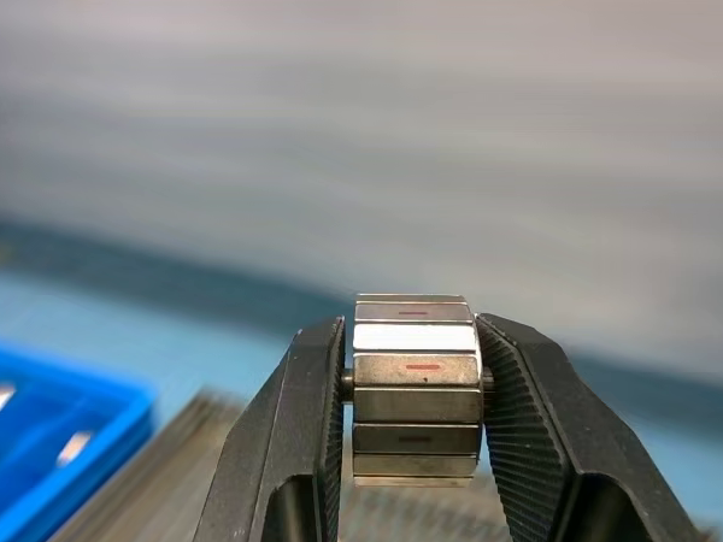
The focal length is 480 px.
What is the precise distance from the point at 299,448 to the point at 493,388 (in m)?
0.041

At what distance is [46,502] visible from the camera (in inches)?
11.64

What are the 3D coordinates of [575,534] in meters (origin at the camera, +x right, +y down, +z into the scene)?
(0.028, 0.035, 0.062)

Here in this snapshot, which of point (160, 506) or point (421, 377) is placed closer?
point (421, 377)

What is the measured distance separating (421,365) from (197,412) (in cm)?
36.1

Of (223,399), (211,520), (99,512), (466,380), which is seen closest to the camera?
(211,520)

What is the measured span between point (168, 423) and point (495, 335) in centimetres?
36.1

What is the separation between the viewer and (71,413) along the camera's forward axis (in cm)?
36.2

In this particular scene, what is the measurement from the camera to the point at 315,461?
61 mm

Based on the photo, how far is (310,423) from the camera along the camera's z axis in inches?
2.58

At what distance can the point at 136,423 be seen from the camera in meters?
0.352

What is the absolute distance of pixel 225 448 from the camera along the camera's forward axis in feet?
0.211

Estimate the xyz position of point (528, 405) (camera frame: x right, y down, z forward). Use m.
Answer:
(0.025, 0.020, 0.071)

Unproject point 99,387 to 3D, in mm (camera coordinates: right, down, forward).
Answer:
(-204, 91, 363)

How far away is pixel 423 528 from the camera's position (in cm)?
36.3

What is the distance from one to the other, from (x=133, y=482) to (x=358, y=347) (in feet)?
1.097

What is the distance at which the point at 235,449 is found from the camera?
6.4 centimetres

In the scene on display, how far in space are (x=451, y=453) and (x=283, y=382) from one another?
3.5 centimetres

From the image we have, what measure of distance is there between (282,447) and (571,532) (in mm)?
40

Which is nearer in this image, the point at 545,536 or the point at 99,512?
the point at 545,536

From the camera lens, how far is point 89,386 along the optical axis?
0.363m

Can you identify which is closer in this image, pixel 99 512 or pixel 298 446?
pixel 298 446

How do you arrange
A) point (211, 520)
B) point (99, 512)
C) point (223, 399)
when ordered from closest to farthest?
1. point (211, 520)
2. point (99, 512)
3. point (223, 399)
